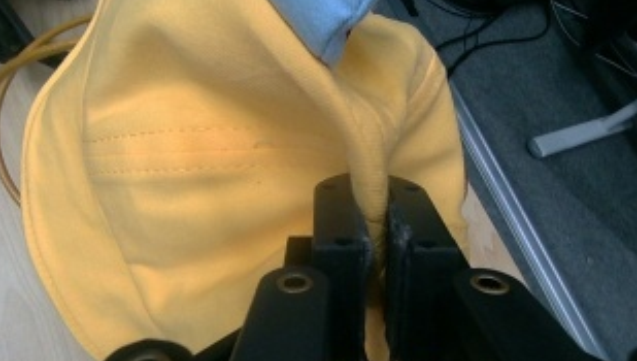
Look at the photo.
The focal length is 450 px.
### How far does the hat located at [184, 176] sit from the spot at [275, 166] (cm)? Leave out the unit.
2.8

### Is it the case that the hat located at [184, 176] lies farther from the camera than the spot at [547, 44]?
no

### Quick one: depth of the spot at [147, 157] (cm)? Leave out the unit.
13.6

